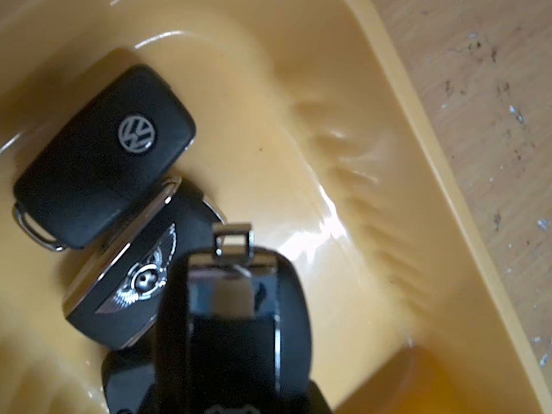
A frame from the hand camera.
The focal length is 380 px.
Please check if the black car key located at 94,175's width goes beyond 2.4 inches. no
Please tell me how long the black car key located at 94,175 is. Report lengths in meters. 0.072 meters
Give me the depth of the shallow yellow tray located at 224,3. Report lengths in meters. 0.128 meters
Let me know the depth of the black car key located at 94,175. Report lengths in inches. 5.1 inches
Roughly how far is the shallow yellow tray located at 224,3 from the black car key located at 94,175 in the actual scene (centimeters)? 6.9 centimeters
